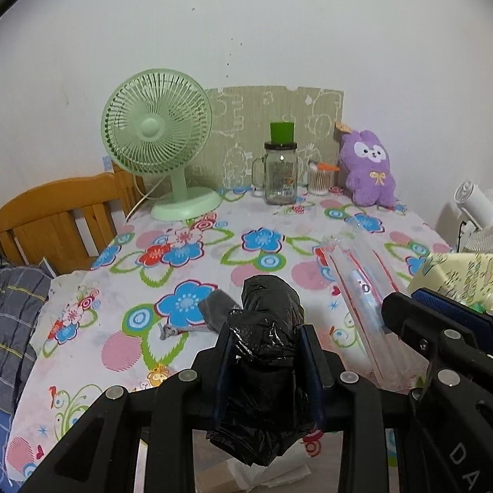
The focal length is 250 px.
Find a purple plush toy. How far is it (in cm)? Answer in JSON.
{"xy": [369, 168], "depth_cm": 51.7}
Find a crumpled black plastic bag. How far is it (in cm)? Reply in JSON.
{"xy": [269, 307], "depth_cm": 11.9}
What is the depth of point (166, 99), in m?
0.318
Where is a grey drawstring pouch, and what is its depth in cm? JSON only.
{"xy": [216, 307], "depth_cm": 23.1}
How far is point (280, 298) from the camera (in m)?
0.125
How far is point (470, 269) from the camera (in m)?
0.210
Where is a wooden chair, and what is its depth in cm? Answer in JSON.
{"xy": [56, 224], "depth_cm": 60.5}
